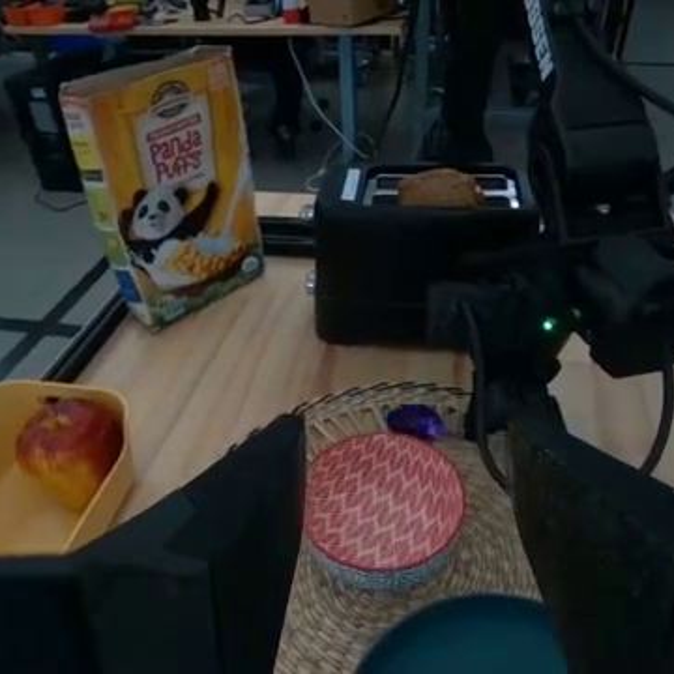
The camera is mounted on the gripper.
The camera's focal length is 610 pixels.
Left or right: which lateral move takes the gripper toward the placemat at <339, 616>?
left
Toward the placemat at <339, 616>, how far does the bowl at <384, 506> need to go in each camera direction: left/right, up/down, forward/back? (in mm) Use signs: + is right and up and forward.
(-31, -78, 1)
